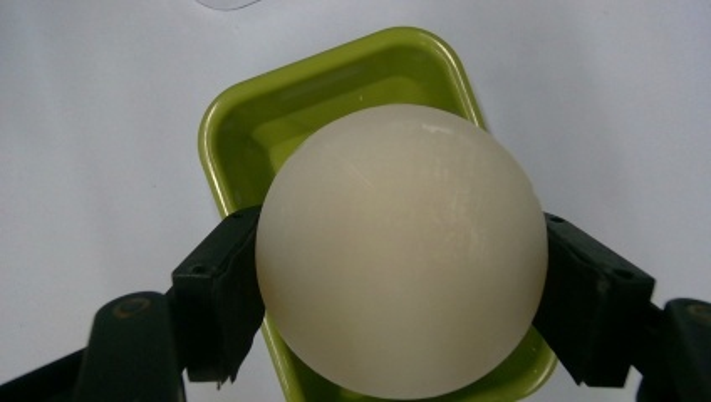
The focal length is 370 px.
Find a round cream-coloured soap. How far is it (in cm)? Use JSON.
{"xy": [403, 257], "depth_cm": 6.9}
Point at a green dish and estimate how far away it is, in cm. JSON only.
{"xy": [396, 67], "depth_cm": 13.3}
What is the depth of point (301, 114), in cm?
14.0
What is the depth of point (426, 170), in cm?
7.0
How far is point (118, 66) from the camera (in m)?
0.163
